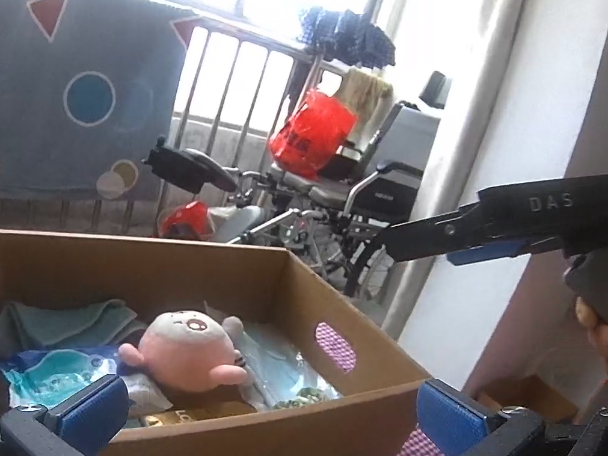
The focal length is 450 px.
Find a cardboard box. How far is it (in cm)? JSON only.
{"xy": [323, 450], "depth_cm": 33.9}
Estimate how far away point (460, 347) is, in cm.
115.0
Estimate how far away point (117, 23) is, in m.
1.458
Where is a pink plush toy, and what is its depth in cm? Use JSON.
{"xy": [189, 352], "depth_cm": 39.6}
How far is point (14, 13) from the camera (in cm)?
124.4
